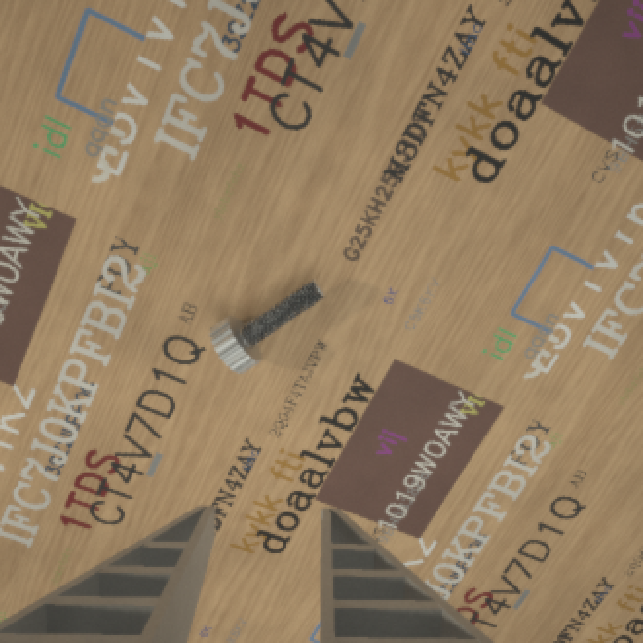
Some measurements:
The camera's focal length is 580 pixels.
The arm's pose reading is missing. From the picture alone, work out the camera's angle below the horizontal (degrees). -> 68°
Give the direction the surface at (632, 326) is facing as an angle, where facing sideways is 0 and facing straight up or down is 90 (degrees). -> 90°
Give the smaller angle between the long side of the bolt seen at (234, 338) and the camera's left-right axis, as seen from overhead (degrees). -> 35°
